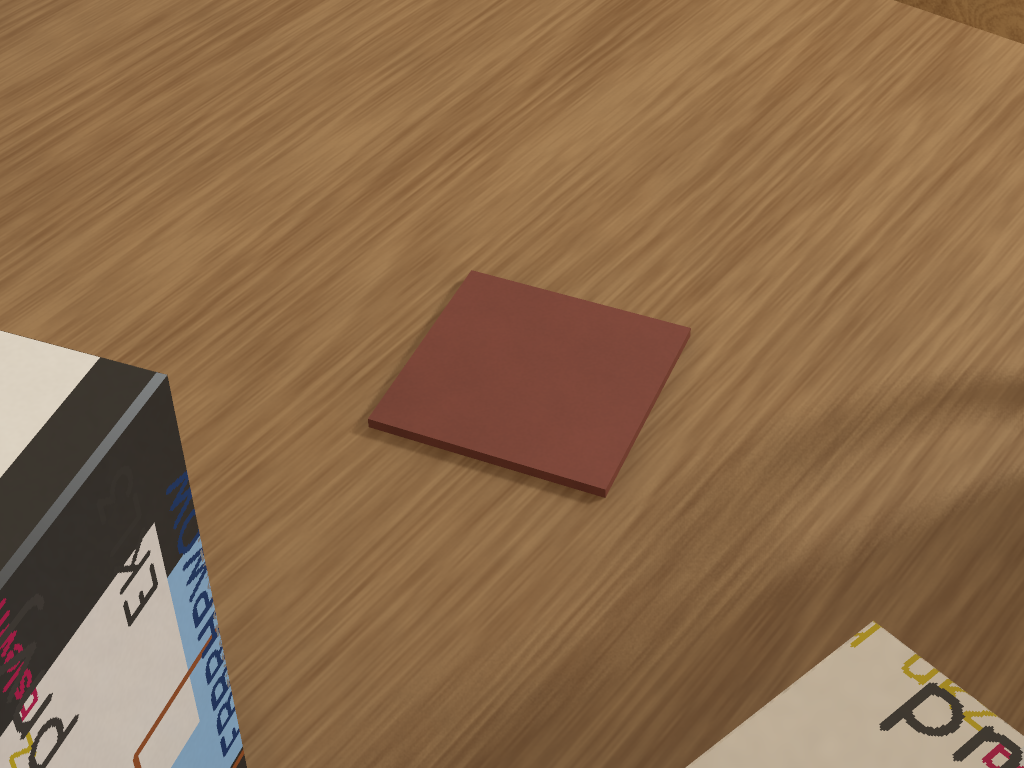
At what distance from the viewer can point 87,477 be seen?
178 mm

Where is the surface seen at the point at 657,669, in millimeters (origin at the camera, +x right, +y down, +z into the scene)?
(28, 55, 327)

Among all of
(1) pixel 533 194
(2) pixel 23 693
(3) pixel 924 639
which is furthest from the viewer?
(1) pixel 533 194

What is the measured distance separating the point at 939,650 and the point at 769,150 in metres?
0.169

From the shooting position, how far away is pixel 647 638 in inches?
13.09

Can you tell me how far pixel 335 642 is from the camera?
0.332m

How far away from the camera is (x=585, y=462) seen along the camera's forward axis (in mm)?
364

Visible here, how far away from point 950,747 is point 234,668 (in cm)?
13.5

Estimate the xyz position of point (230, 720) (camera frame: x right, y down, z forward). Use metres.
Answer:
(-0.039, 0.046, 0.232)

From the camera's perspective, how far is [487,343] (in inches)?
15.47

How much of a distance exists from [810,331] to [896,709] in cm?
13.2

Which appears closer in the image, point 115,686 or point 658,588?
point 115,686

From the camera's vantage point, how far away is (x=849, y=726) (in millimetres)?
283

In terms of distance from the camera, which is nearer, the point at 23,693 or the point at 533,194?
the point at 23,693

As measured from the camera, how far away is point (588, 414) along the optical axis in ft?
1.231

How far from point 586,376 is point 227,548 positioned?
0.090 metres

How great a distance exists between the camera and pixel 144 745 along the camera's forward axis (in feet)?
0.680

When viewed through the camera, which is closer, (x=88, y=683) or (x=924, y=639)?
(x=88, y=683)

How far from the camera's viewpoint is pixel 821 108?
1.532ft

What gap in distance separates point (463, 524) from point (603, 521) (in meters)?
0.029

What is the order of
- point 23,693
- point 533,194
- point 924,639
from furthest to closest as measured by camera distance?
point 533,194, point 924,639, point 23,693

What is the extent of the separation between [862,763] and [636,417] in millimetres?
115

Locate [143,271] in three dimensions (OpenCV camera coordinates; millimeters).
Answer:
(-91, -28, 418)
